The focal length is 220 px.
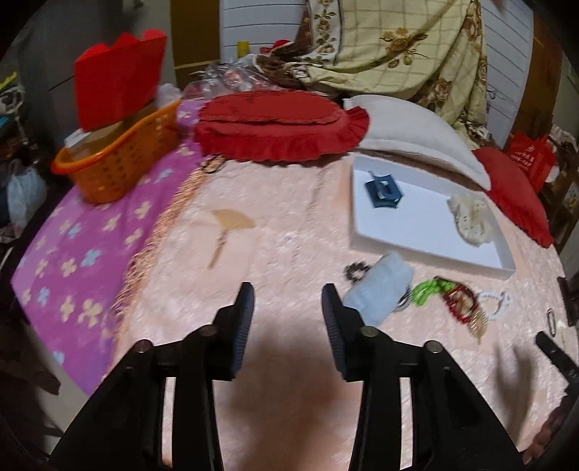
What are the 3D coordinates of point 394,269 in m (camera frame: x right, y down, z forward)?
(0.112, 0.034, 0.210)

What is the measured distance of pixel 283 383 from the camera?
0.590 feet

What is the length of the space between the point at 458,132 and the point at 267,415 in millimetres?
1257

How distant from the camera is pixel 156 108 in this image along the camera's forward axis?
360 mm

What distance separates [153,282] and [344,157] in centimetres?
39.8

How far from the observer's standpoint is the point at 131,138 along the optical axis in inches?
12.36

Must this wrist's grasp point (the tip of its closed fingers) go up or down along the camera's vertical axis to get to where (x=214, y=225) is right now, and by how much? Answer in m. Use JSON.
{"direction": "up", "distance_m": 0.051}

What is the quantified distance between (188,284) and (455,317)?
1.134ft

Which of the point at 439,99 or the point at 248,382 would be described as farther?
the point at 439,99

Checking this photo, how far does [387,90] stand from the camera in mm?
662

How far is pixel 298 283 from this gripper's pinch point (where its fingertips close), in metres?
0.124

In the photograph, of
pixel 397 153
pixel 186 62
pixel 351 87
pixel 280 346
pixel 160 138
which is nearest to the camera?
pixel 280 346

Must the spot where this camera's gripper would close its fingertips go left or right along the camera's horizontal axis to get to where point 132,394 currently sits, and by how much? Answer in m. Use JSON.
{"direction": "left", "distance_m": 0.046}

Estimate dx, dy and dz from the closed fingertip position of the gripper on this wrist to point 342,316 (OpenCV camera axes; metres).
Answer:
(0.023, -0.002, -0.045)

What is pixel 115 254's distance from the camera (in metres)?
0.264

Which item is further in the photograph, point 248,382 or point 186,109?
point 186,109

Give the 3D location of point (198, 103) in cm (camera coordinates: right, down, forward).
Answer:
(-31.3, -47.6, 64.8)

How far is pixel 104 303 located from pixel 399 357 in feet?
1.053

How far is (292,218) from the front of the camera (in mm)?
319

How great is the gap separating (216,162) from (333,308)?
39.6 cm

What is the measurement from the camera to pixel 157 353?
0.064 metres

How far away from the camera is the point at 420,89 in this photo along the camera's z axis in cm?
71.2

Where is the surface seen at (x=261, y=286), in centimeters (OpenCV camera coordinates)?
(-2.8, 5.5, 24.8)

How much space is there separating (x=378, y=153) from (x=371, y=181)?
15.1 centimetres

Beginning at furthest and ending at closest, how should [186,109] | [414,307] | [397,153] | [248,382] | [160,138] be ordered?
1. [186,109]
2. [397,153]
3. [160,138]
4. [414,307]
5. [248,382]

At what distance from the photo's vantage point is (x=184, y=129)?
1.672ft

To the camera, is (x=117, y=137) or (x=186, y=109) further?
(x=186, y=109)
